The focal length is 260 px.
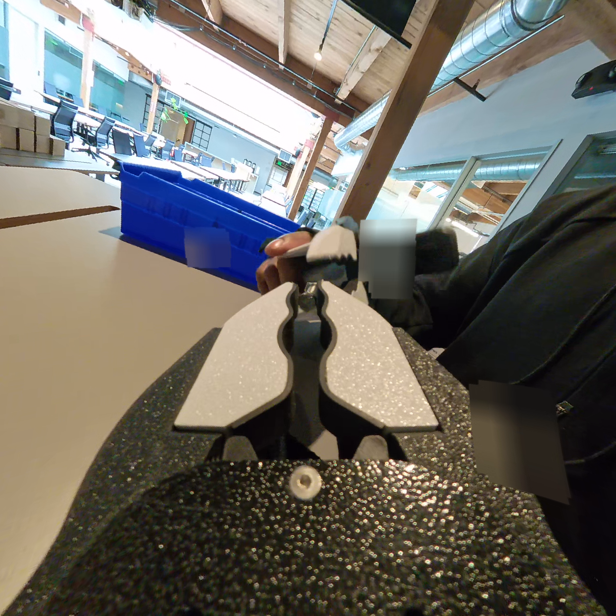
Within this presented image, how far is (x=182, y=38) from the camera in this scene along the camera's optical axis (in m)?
4.627

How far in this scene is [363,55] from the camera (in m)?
3.466

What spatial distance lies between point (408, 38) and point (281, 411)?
4472 mm

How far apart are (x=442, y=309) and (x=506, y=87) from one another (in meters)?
3.601

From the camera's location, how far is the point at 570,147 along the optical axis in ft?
5.988

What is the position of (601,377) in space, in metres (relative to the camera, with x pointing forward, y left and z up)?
(0.226, -0.256, -0.061)

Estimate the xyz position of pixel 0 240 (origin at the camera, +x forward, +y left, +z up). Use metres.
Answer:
(0.269, 0.320, 0.071)

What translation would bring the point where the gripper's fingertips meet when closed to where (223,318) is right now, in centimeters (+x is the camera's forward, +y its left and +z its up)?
(17.3, 10.3, -2.3)

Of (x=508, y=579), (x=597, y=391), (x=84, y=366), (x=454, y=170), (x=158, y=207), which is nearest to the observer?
(x=508, y=579)

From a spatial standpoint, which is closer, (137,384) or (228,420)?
(228,420)

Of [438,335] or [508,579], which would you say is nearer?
[508,579]

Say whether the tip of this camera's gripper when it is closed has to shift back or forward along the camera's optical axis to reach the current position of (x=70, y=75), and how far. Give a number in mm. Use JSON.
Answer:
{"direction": "forward", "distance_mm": 4798}

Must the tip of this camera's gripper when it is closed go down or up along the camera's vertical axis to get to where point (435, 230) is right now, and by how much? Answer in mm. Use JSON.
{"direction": "up", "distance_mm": 64}

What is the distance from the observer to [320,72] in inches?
191.35

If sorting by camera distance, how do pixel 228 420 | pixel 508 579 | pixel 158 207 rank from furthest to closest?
pixel 158 207 > pixel 228 420 > pixel 508 579

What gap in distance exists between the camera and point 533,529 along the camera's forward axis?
0.157 ft

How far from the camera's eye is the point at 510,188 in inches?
126.72

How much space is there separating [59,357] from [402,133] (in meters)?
1.970

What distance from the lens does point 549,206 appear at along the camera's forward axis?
34.9cm

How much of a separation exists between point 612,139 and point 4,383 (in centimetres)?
287.3

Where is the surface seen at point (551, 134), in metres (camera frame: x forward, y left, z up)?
(1.992, -1.878, 1.337)

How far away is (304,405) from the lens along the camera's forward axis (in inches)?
9.62

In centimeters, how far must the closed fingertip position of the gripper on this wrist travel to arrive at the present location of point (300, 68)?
647.3

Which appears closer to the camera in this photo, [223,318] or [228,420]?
[228,420]

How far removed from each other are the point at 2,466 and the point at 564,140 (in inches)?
116.89

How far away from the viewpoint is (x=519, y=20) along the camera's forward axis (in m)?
1.444

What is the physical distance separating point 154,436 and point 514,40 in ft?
8.606
